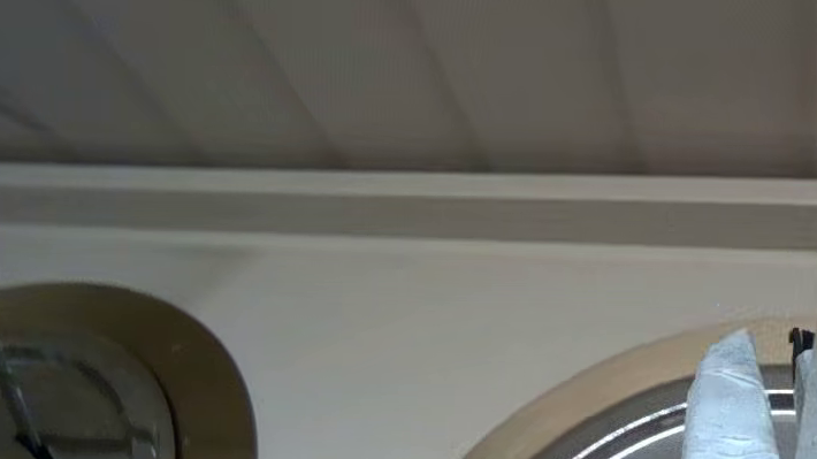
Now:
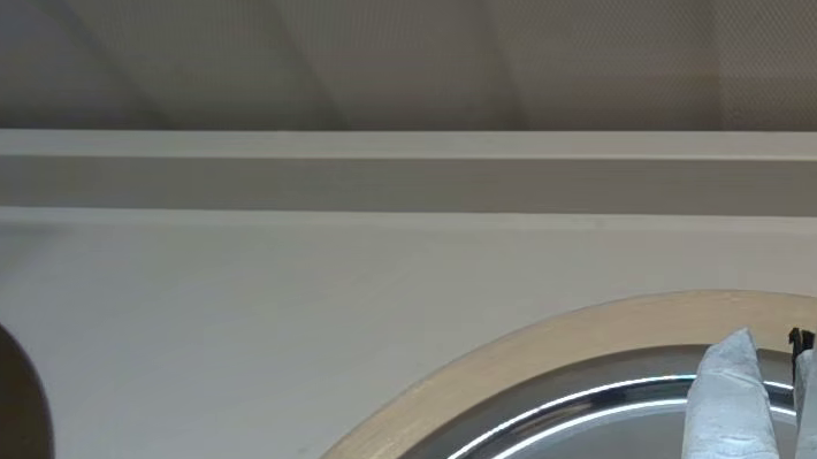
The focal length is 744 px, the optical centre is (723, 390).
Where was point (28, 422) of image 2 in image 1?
[235, 411]
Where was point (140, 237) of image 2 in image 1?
[317, 260]
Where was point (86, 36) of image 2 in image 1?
[294, 97]
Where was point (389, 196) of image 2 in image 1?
[525, 229]
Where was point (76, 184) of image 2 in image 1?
[269, 215]
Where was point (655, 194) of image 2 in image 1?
[753, 233]
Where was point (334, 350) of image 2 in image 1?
[479, 359]
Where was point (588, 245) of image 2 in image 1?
[694, 276]
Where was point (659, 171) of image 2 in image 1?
[759, 214]
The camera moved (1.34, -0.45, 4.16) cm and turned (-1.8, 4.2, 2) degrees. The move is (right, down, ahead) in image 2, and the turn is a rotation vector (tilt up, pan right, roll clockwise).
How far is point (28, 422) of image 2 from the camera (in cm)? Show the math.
Match in image 1: (235, 411)
Lens distortion: too large to triangulate
Estimated depth ≈ 25.8 cm
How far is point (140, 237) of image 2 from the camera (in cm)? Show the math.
Match in image 1: (317, 260)
Lens distortion: too large to triangulate
Estimated depth ≈ 30.5 cm
